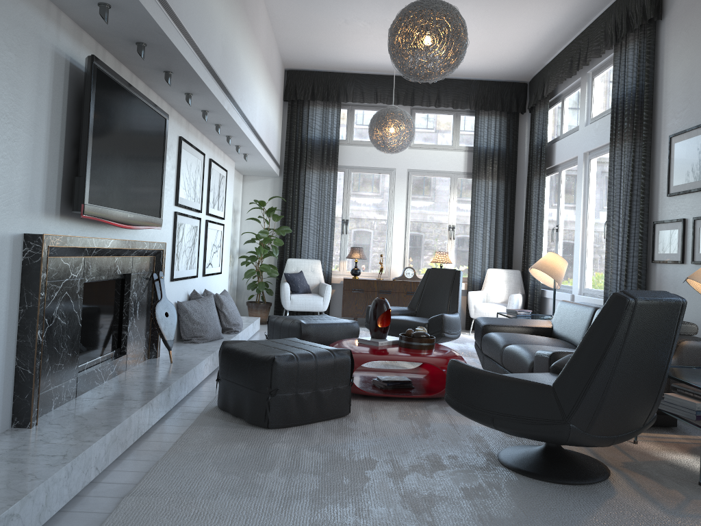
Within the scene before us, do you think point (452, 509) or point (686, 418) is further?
point (686, 418)

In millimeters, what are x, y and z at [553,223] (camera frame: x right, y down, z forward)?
(2436, -180, 7281)

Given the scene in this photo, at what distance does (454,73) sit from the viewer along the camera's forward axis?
7824 millimetres

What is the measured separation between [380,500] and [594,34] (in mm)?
5149

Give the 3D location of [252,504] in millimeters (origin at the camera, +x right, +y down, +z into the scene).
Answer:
(-345, 932, 2129)

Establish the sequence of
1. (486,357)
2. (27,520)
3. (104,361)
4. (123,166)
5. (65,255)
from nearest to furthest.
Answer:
(27,520), (65,255), (123,166), (104,361), (486,357)

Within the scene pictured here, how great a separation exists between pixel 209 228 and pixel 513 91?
14.9 ft

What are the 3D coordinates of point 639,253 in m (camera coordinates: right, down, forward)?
(2.32, 0.12, 4.86)

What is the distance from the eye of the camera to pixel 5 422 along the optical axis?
2.35 m

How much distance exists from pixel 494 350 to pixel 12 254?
3214 millimetres

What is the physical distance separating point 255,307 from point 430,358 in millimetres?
3942

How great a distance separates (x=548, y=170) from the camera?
7500 mm

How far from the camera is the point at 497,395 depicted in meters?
2.50

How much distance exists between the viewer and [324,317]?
5.02 meters

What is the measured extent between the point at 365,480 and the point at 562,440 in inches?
31.1

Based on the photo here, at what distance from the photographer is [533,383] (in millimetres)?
2427

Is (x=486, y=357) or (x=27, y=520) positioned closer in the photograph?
(x=27, y=520)

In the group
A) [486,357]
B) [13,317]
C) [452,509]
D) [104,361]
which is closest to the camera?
[452,509]

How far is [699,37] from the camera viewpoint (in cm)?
430

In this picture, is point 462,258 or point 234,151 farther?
point 462,258

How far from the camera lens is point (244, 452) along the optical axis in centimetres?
268

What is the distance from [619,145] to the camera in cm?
523

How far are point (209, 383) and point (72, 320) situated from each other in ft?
4.58
